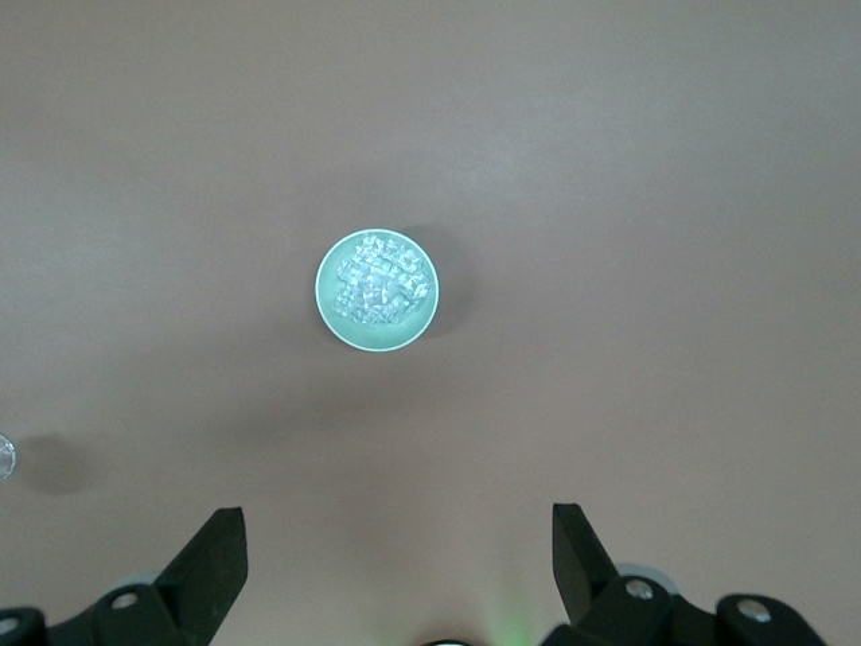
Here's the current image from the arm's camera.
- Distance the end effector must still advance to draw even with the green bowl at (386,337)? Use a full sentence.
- Depth-wise, along the approach, the green bowl at (386,337) lies in front of the fingers by 43.8 cm.
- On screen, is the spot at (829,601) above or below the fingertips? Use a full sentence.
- The spot at (829,601) appears below the fingertips in the image.
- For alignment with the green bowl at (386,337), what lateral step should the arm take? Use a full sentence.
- The arm's lateral step to align the jaws with the green bowl at (386,337) is 3.9 cm left.
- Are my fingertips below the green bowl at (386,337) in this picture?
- Yes.
